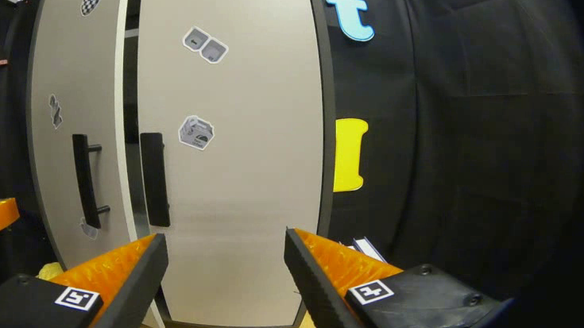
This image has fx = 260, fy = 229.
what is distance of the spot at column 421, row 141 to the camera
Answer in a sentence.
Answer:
In this image, the depth of the spot at column 421, row 141 is roughly 105.0 cm.
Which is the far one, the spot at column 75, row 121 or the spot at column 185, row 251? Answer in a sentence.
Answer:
From the camera's viewpoint, the farther of the spot at column 75, row 121 and the spot at column 185, row 251 is the spot at column 185, row 251.
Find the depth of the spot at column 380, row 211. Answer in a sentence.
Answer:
Measured from the camera, the spot at column 380, row 211 is 113.9 cm away.
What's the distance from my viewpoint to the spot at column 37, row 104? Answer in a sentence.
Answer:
Seen from the camera, the spot at column 37, row 104 lies at a depth of 23.7 cm.
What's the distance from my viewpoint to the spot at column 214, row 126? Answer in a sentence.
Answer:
The camera is separated from the spot at column 214, row 126 by 28.8 cm.
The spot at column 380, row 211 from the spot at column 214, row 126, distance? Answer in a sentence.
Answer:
A string stretched from the spot at column 380, row 211 to the spot at column 214, row 126 would measure 104.2 cm.
